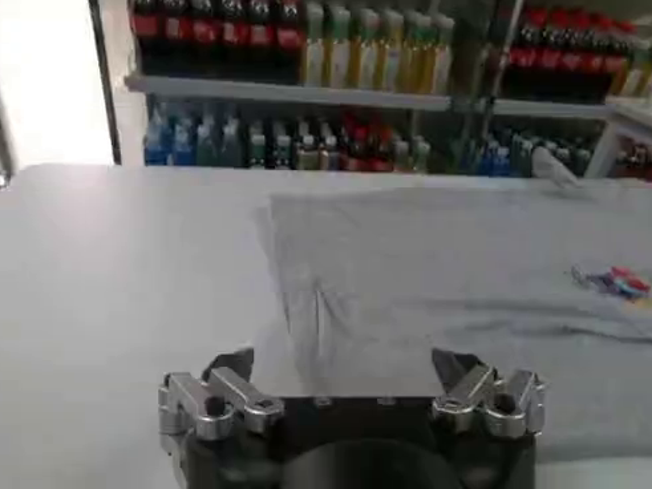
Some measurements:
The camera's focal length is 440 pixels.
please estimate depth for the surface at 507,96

I'd say 129.0 cm.

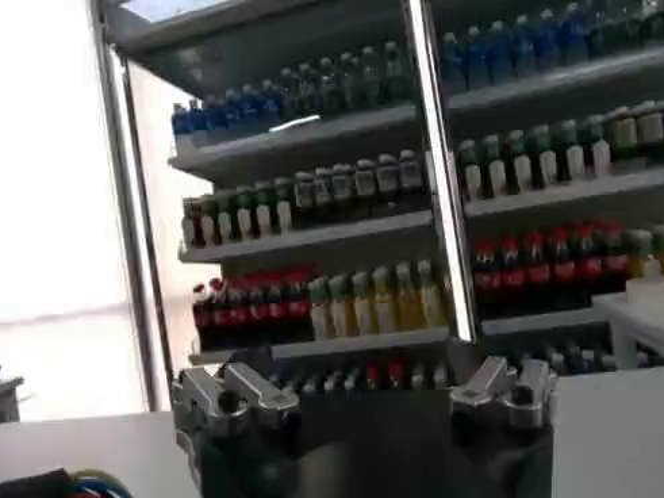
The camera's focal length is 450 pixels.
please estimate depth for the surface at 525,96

I'd say 131.6 cm.

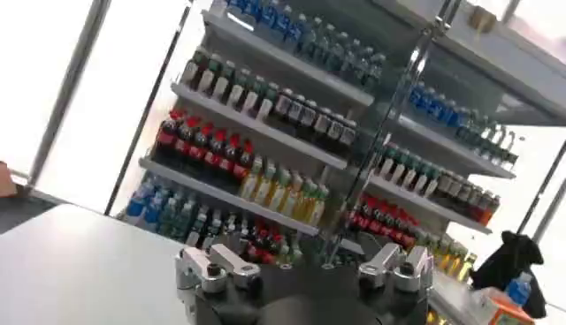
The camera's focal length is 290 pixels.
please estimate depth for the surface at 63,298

I'd say 35.4 cm.

